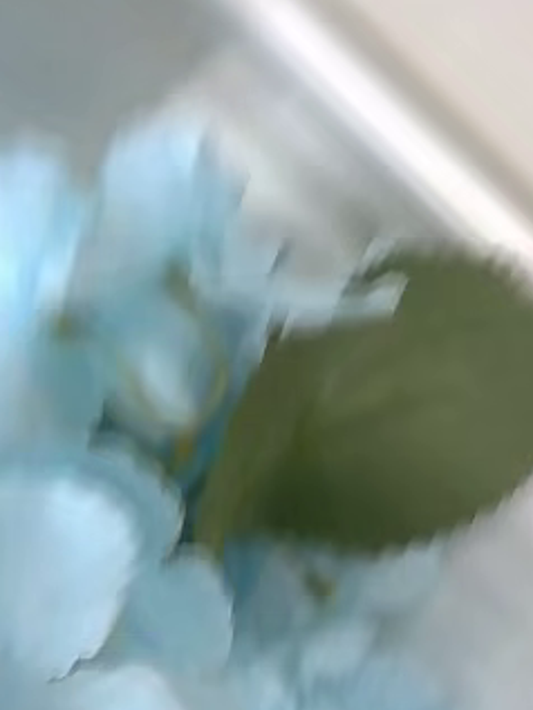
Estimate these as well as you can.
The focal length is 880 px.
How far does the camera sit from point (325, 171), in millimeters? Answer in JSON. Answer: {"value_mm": 257}
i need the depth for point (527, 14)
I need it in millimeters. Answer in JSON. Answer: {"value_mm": 254}
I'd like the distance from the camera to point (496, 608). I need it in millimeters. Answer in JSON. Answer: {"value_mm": 238}
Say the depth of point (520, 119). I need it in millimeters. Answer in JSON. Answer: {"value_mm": 253}
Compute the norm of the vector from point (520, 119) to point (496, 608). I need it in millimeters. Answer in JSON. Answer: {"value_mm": 140}
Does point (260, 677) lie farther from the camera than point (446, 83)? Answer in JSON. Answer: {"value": false}
